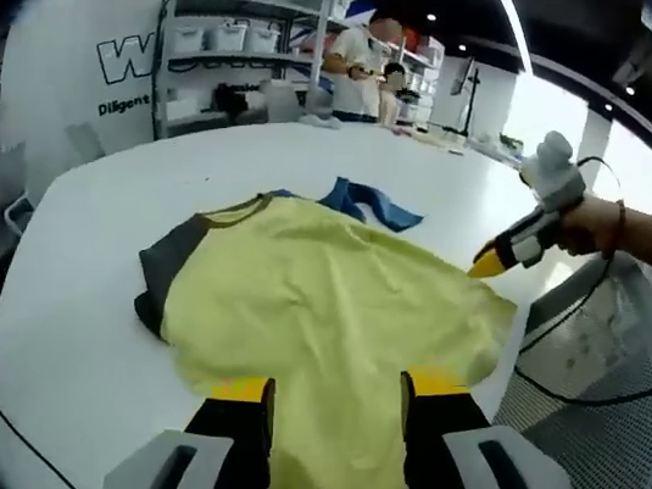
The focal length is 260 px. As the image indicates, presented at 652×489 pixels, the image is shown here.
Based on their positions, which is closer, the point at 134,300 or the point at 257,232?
the point at 134,300

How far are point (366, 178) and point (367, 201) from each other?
150 mm

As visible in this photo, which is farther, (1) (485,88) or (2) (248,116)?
(1) (485,88)

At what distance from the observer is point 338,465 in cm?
12.6

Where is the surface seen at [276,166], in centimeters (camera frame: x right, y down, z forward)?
(-11.9, -18.6, 58.8)

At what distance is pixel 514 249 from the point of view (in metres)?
0.234

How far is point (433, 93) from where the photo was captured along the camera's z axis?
428.4cm

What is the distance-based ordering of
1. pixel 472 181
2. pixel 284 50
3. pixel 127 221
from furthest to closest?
pixel 284 50
pixel 472 181
pixel 127 221

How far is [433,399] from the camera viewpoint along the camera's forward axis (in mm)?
73

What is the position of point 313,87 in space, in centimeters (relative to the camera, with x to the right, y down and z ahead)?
(-13.8, -163.7, 233.2)

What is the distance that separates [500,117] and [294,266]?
6.229m

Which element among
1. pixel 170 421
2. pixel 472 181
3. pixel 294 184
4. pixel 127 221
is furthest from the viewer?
pixel 472 181

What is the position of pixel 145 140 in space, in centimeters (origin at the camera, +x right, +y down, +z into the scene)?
(-174.9, -102.8, 190.9)

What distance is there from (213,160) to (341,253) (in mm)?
472

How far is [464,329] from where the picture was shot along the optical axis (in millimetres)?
239

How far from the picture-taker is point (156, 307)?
0.205 metres

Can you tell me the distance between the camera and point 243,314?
8.86 inches

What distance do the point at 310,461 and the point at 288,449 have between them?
17mm

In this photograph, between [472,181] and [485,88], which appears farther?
[485,88]

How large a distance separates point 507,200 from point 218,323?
882 mm

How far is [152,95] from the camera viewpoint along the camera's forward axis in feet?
5.699

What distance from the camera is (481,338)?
0.229 m

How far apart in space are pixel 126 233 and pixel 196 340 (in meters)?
0.249
